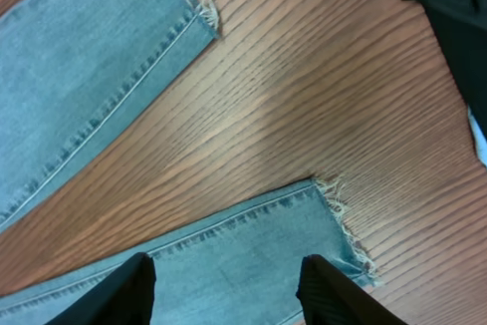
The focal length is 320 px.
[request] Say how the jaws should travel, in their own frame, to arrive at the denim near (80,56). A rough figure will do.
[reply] Head 14 centimetres left, 3 centimetres up and 23 centimetres forward.
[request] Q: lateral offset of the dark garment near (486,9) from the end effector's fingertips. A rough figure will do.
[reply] Best guess: 19 centimetres right.
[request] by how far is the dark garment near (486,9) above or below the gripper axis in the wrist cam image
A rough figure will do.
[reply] Looks like 7 centimetres up.
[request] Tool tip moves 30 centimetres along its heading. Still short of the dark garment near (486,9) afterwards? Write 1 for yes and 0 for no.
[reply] 0
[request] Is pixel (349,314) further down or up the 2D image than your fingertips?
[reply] In the 2D image, pixel (349,314) appears further down.
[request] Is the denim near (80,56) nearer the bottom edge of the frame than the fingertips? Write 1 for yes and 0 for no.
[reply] 0.
